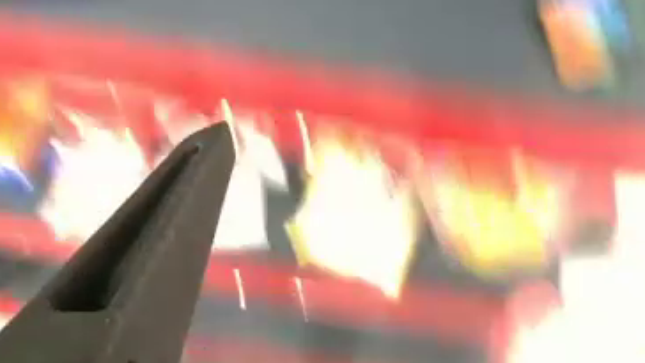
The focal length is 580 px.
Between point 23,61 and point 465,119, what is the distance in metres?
0.244

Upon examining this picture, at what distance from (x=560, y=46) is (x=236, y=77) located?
178 mm

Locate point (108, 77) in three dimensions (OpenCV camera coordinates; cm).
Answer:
(-11.9, -5.9, 34.6)

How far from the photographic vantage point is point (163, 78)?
0.337 m

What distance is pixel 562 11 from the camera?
28.4cm

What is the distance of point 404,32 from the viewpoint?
0.320 metres

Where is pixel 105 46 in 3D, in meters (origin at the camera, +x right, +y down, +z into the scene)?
(-0.117, -0.074, 0.335)

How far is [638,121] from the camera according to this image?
28.7 cm

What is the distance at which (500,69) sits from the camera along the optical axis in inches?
11.98

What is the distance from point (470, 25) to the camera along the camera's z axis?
12.58 inches

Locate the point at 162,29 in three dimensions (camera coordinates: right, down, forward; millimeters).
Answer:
(-87, -84, 331)

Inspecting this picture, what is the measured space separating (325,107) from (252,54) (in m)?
0.048

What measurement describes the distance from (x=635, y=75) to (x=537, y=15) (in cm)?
6.5

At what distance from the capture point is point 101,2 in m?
0.343

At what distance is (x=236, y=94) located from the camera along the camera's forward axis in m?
0.334

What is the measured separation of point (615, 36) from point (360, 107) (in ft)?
0.477

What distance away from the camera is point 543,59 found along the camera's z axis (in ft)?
1.003
